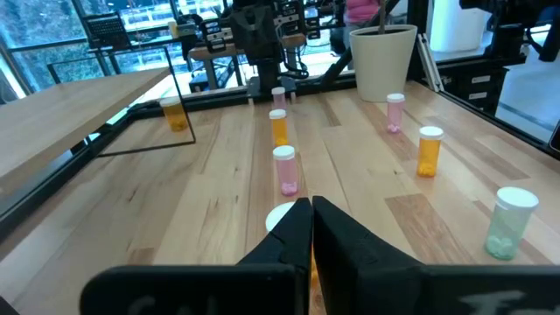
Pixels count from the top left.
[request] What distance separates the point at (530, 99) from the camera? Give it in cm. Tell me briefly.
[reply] The camera is separated from the point at (530, 99) by 267.5cm.
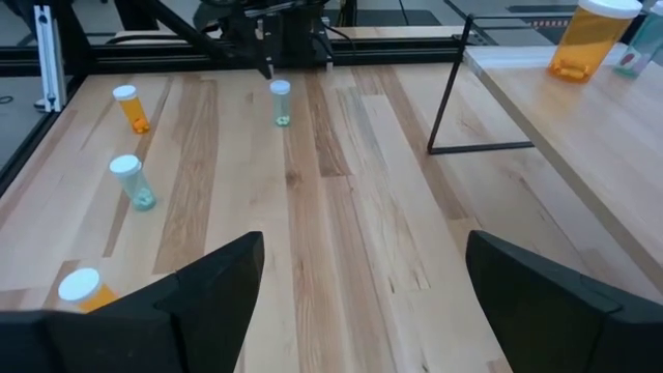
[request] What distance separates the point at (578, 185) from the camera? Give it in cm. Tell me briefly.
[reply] The camera is separated from the point at (578, 185) by 22.8cm.
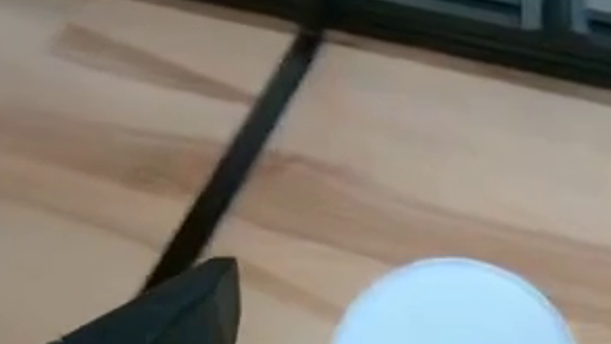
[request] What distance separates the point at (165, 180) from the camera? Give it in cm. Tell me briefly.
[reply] The camera is separated from the point at (165, 180) by 23.9cm.
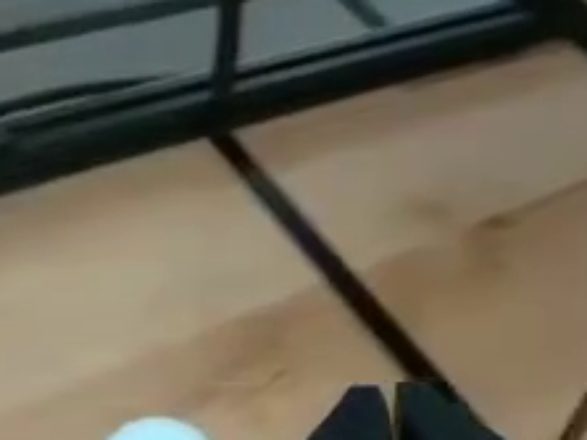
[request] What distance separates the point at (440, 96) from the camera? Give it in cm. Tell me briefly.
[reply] The camera is separated from the point at (440, 96) by 41.6cm.
